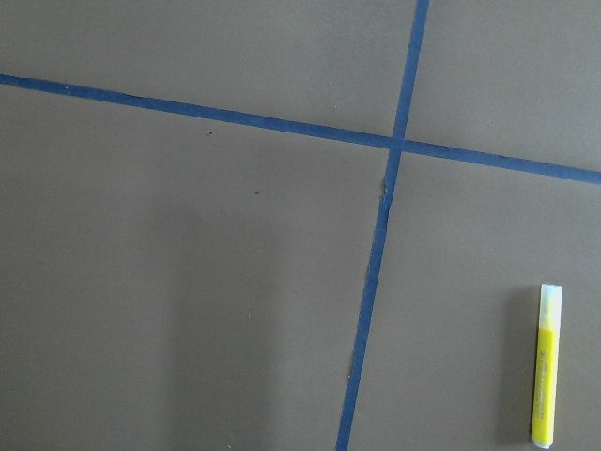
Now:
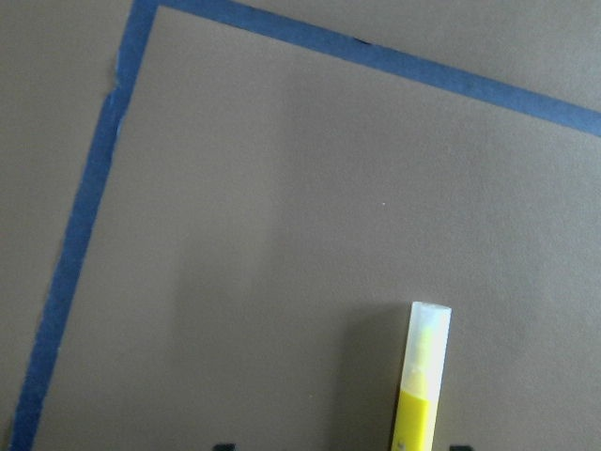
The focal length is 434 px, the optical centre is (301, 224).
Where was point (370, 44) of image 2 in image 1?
[507, 157]
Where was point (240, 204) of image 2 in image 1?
[449, 242]
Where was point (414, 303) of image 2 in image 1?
[542, 284]
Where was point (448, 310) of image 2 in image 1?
[561, 286]
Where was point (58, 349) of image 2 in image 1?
[371, 317]
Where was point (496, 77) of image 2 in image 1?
[575, 165]
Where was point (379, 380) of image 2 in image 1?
[527, 323]
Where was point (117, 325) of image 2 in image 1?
[397, 304]
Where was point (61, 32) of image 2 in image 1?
[358, 169]
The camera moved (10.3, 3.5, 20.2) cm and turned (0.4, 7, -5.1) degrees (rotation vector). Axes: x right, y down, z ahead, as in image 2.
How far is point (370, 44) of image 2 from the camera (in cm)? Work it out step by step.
Same point in image 1: (507, 157)
Lens distortion: small
With the camera's turn undone = (507, 157) rotated by (-0.4, -7, 5.1) degrees = (450, 179)
Shift in y = 179 − 44 = 135 px
Pixels from centre = 179 − 224 = -45 px
Depth = (focal length × move down − pixels from centre × move ahead) ÷ shift = (434 × 3.5 − (-45) × 20.2) ÷ 135 = (1519 − (-909)) ÷ 135 = 2428 ÷ 135 = 18.0 cm
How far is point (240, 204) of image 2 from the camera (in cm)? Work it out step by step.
Same point in image 1: (449, 242)
Lens distortion: small
With the camera's turn undone = (449, 242) rotated by (-0.4, -7, 5.1) degrees = (390, 255)
Shift in x = 390 − 240 = 150 px
Pixels from centre = 390 − 301 = 89 px
Depth = (focal length × move right − pixels from centre × move ahead) ÷ shift = (434 × 10.3 − 89 × 20.2) ÷ 150 = (4470.2 − 1797.8) ÷ 150 = 2672.4 ÷ 150 = 17.8 cm
